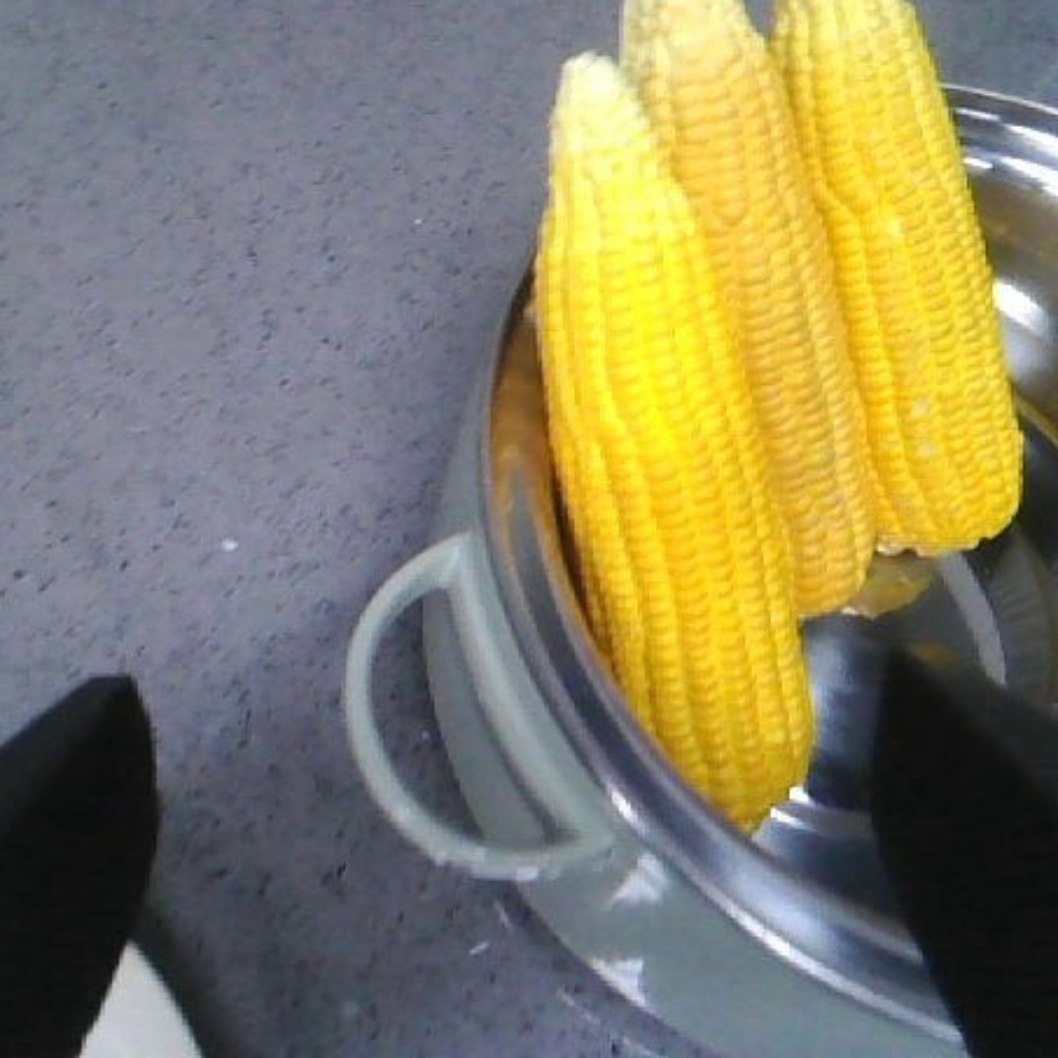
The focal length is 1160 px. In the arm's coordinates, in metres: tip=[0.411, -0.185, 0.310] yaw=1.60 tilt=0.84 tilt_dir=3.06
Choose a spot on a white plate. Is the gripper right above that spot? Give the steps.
White plate: pixel (141, 1024)
Spot straight below the gripper: (425, 866)
Gap right in the picture ≈ -0.062 m
Gap up in the picture ≈ -0.027 m
Picture right, in the arm's axes = (cos(yaw), sin(yaw)) = (cos(1.60), sin(1.60)) = (-0.029, 1.000)
Picture up, in the arm's axes = (-sin(yaw), cos(yaw)) = (-1.000, -0.029)
Move = gap right × picture right + gap up × picture up = -0.062 × (-0.029, 1.000) + (-0.027) × (-1.000, -0.029) = (0.029, -0.061) m
Goal = tip + move = (0.411, -0.185) + (0.029, -0.061) = (0.440, -0.246) m
Length of the move = √(0.029² + (-0.061)²) = 0.068 m
Lined up (within 0.02 m)? 0.068 ≥ 0.02, so no
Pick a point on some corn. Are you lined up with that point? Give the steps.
Corn: pixel (659, 449)
Spot straight below the gripper: (425, 866)
Gap right in the picture ≈ 0.045 m
Gap up in the picture ≈ 0.082 m
Picture right, in the arm's axes = (cos(yaw), sin(yaw)) = (cos(1.60), sin(1.60)) = (-0.029, 1.000)
Picture up, in the arm's axes = (-sin(yaw), cos(yaw)) = (-1.000, -0.029)
Move = gap right × picture right + gap up × picture up = 0.045 × (-0.029, 1.000) + 0.082 × (-1.000, -0.029) = (-0.083, 0.043) m
Goal = tip + move = (0.411, -0.185) + (-0.083, 0.043) = (0.328, -0.142) m
Length of the move = √((-0.083)² + 0.043²) = 0.093 m
Lined up (within 0.02 m)? 0.093 ≥ 0.02, so no
